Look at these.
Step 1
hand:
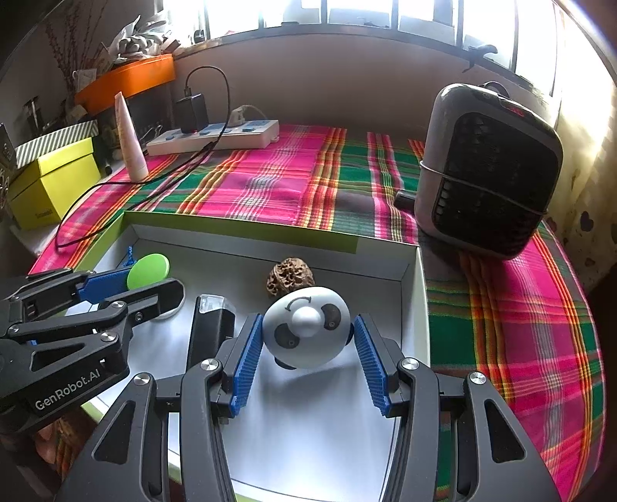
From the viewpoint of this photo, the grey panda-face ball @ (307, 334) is 106 millimeters away.
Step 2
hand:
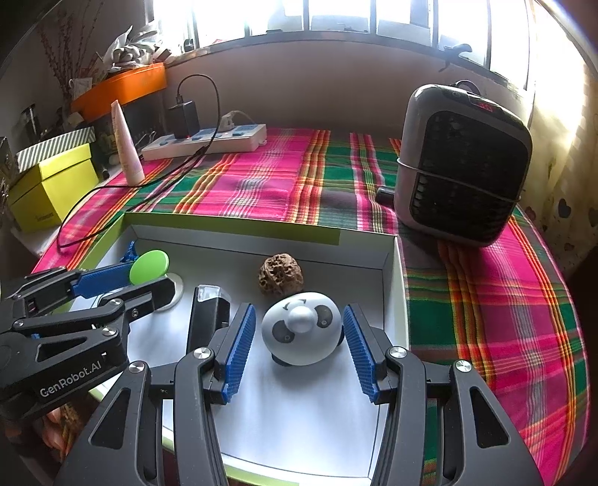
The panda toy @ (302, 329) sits 115 millimeters from the camera.
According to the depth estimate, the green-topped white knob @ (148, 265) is 134 millimeters from the camera.
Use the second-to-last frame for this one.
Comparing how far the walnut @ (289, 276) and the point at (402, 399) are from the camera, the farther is the walnut @ (289, 276).
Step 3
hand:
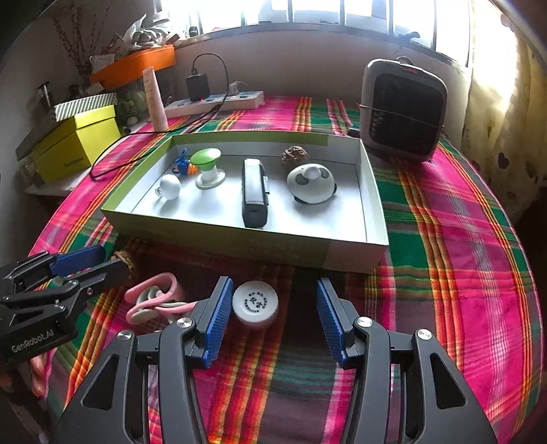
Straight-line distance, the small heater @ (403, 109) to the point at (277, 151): 170 millimeters.
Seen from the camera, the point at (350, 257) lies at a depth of 126 millimeters.
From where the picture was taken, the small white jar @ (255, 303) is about 117 millimeters away.
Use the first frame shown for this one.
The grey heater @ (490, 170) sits 117 millimeters from the camera.
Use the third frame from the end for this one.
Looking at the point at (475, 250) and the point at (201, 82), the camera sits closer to the point at (475, 250).
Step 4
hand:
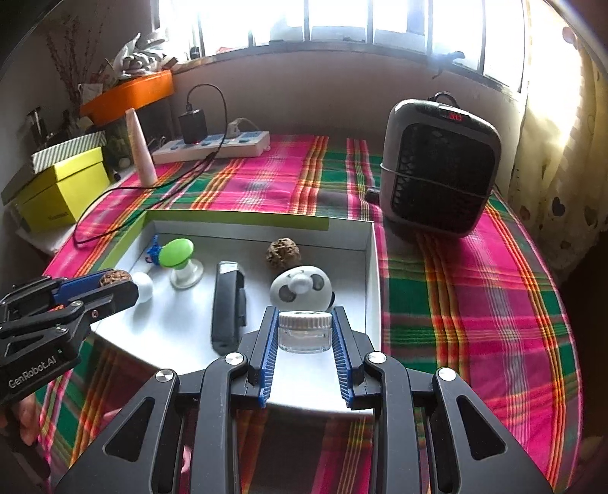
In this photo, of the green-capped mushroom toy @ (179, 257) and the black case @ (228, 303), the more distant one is the green-capped mushroom toy.
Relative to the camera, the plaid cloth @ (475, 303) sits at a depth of 166 millimeters.
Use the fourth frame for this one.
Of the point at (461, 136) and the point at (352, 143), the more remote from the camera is the point at (352, 143).
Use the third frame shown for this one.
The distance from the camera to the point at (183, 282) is 143 millimeters.
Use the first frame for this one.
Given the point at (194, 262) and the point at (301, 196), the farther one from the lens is the point at (301, 196).
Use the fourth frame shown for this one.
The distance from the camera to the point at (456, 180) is 170 millimeters.
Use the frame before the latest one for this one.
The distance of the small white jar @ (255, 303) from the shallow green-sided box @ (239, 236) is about 43 millimeters.
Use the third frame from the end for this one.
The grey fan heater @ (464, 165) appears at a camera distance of 127 millimeters.
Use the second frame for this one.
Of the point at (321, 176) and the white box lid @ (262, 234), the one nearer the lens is the white box lid @ (262, 234).
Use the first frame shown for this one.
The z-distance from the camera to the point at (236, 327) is 134 millimeters.
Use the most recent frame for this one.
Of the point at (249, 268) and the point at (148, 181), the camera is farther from the point at (148, 181).
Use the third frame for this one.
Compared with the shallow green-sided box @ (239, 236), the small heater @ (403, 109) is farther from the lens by 57 millimeters.
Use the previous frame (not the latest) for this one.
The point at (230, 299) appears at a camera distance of 112 millimeters.
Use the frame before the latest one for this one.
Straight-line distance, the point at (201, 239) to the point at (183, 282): 35 millimeters.
